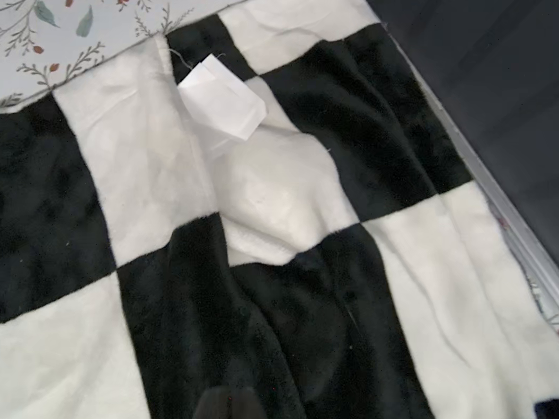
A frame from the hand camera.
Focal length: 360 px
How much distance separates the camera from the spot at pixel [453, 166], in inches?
11.9 in
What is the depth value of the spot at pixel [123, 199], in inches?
10.4 in
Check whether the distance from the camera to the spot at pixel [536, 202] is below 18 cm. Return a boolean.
false
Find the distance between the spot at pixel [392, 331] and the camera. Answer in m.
0.265 m
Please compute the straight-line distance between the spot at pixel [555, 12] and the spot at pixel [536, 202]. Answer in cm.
14.5 cm
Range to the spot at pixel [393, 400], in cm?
25.7 cm
